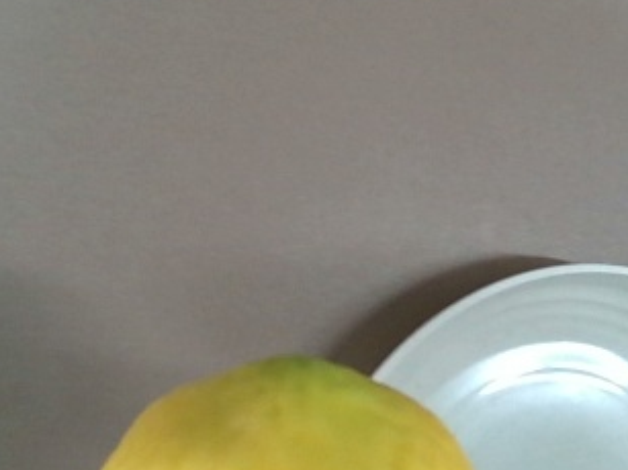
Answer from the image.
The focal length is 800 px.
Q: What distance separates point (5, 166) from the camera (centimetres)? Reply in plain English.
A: About 24.7 cm.
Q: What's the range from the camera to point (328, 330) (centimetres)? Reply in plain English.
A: 26.7 cm, roughly.
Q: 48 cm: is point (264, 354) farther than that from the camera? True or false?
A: false
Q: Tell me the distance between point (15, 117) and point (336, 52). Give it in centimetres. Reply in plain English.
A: Around 10.4 cm, point to point.
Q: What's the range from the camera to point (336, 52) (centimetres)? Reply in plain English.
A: Depth: 26.7 cm.
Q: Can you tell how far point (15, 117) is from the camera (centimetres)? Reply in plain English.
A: It's 24.7 cm away.
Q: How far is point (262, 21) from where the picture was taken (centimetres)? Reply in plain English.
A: Looks like 26.2 cm.
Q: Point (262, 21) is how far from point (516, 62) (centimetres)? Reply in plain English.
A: ~9.1 cm
